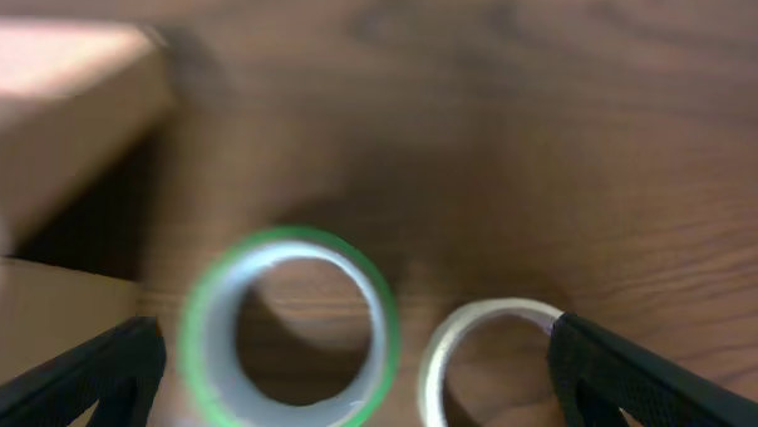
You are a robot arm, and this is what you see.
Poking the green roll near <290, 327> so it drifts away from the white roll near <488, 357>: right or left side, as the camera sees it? right
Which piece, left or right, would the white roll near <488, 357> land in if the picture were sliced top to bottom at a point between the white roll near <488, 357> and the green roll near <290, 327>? right
